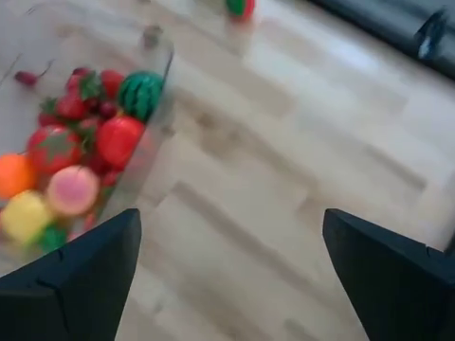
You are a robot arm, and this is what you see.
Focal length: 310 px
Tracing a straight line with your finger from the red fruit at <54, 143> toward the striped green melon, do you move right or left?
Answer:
right
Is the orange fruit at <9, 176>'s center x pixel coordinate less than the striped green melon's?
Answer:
yes
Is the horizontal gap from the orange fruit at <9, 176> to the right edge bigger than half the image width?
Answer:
yes
